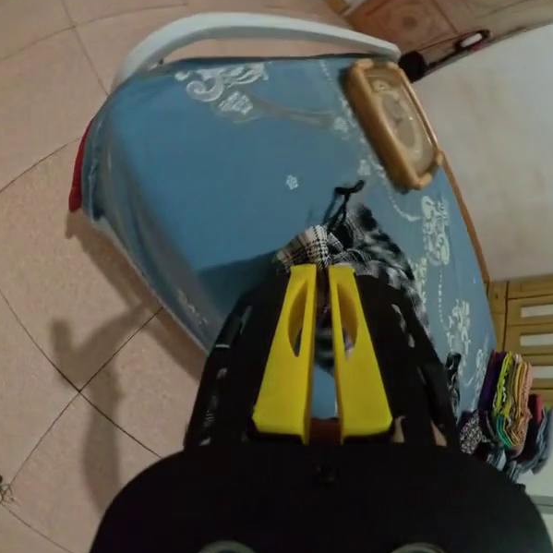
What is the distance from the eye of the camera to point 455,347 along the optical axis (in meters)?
0.871

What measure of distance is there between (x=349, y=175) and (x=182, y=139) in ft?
1.306

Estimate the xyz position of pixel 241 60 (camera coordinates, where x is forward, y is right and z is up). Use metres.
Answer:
(0.442, -0.095, 0.453)

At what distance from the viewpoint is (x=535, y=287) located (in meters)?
2.189

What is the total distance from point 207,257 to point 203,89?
0.301 metres

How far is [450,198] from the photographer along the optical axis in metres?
0.996

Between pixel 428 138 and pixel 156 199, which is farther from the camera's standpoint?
pixel 428 138

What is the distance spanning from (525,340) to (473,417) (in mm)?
2088

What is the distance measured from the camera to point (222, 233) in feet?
1.330

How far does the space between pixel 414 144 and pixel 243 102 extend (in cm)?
67.6

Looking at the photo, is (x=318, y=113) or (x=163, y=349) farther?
(x=163, y=349)

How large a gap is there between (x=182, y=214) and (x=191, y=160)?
9.0cm

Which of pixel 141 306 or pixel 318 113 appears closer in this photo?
pixel 318 113

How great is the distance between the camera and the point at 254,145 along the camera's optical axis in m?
0.449

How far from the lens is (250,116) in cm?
44.8

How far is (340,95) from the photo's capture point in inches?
24.30

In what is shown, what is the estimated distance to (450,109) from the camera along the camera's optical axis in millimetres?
2084

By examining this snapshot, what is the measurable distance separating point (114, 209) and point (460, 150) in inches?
130.12

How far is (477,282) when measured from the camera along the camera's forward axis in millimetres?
1104

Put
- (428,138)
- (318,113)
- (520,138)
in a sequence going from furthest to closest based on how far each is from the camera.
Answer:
(520,138)
(428,138)
(318,113)

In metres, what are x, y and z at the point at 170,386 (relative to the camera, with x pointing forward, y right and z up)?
(0.914, -0.417, -0.411)

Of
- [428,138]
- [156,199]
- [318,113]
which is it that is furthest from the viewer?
[428,138]

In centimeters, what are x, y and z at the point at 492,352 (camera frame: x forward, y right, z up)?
(120.6, 132.4, -48.6)
